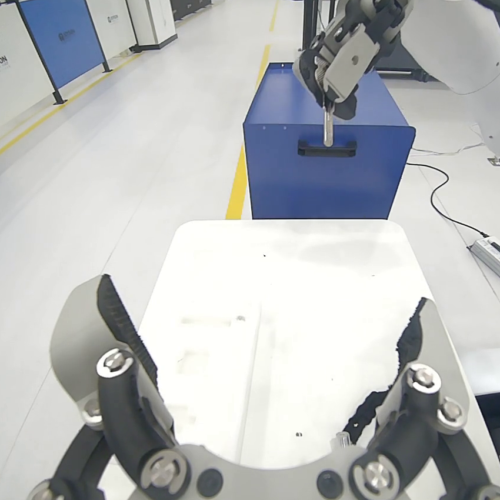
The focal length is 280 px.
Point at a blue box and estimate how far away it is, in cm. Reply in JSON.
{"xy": [289, 184], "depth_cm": 75.4}
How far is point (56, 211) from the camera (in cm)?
187.6
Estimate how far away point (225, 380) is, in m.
0.45
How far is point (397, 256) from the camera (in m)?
0.67
